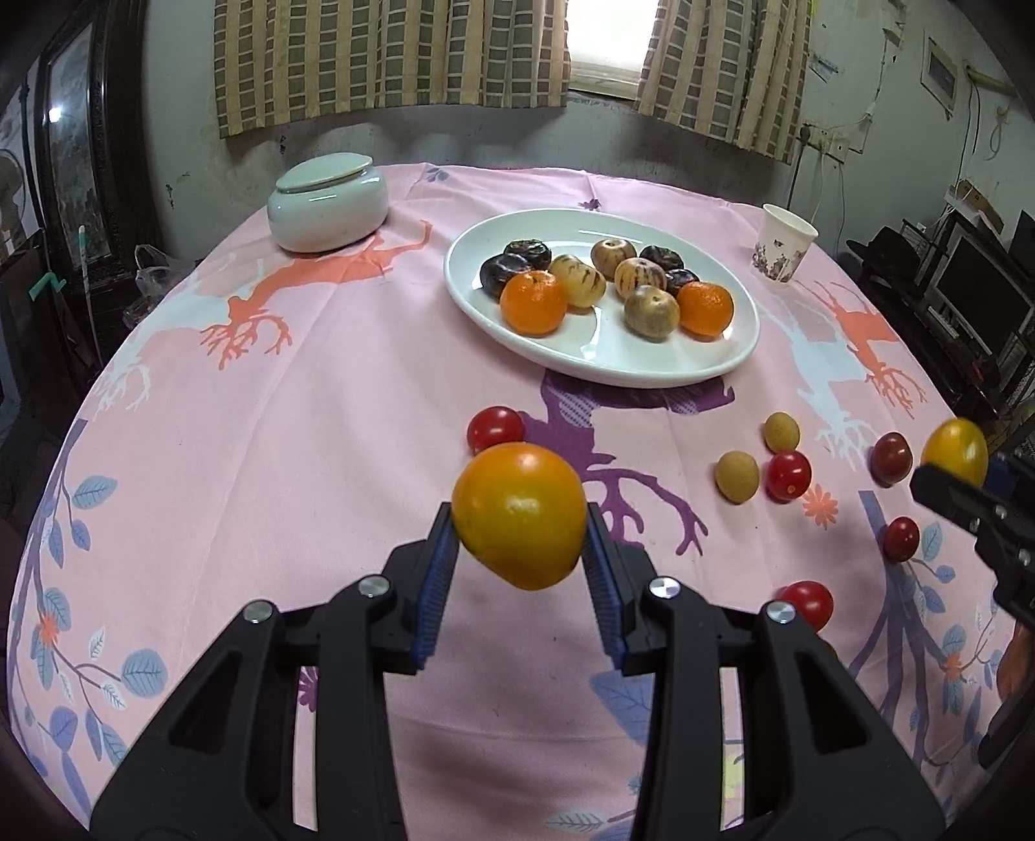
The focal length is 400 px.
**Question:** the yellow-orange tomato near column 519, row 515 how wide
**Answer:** 3.9 cm

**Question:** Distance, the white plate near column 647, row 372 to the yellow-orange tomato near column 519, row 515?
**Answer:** 14.1 cm

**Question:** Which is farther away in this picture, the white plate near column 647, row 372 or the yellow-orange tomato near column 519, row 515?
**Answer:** The white plate

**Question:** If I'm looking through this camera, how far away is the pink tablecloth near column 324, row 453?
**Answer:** 20.0 cm

